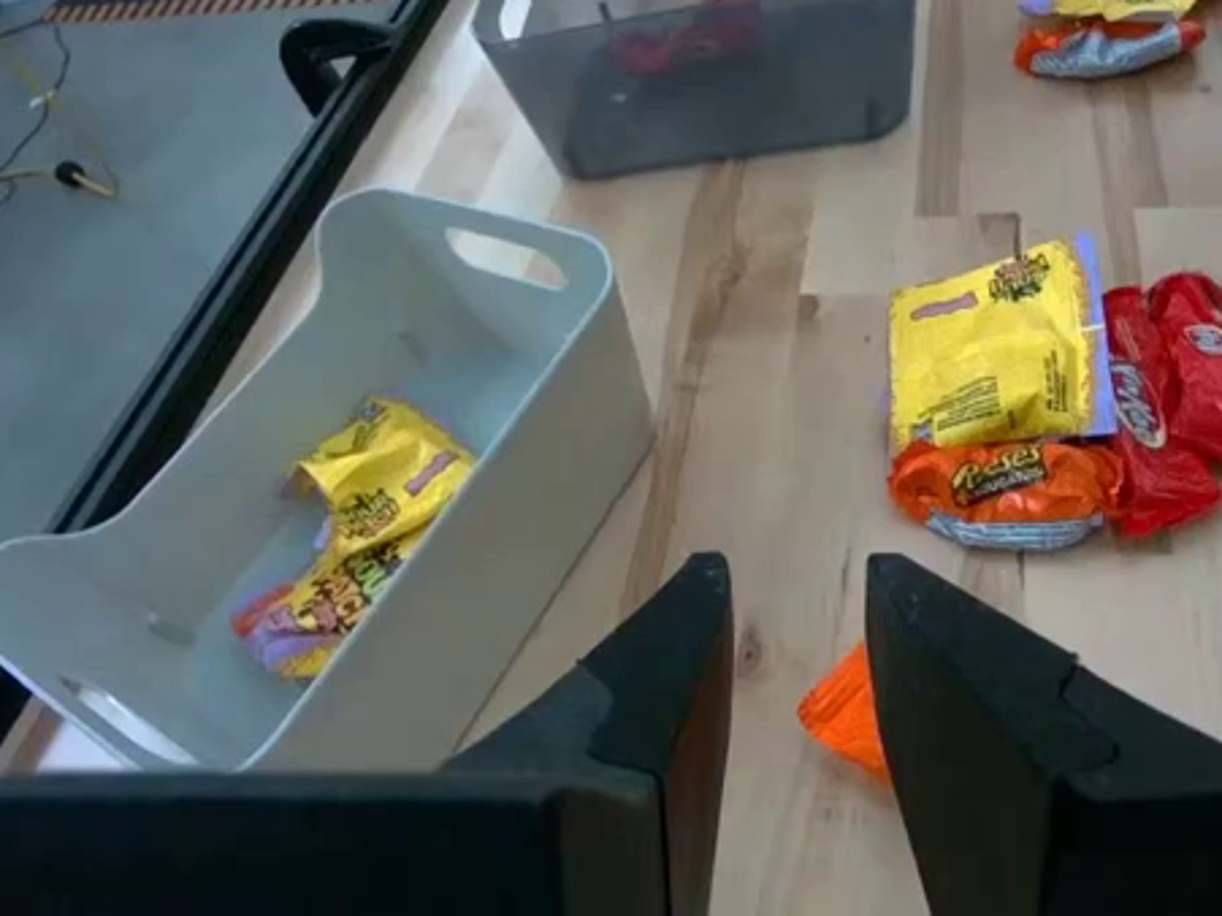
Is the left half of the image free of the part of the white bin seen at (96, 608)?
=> No.
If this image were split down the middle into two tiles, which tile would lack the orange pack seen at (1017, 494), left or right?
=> Left.
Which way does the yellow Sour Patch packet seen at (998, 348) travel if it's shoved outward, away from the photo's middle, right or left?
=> Right.
